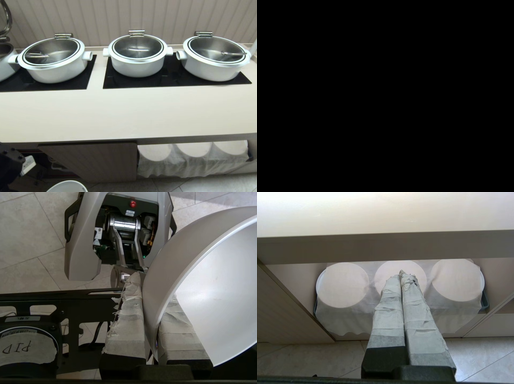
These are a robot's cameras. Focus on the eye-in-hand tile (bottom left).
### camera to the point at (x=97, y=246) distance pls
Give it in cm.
around 95.1 centimeters

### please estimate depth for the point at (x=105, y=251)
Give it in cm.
around 106.2 centimeters

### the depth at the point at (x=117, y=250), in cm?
around 87.3 centimeters

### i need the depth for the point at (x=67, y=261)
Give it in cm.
around 92.8 centimeters

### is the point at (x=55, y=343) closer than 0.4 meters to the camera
yes

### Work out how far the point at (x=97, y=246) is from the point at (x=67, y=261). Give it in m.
around 0.180 meters

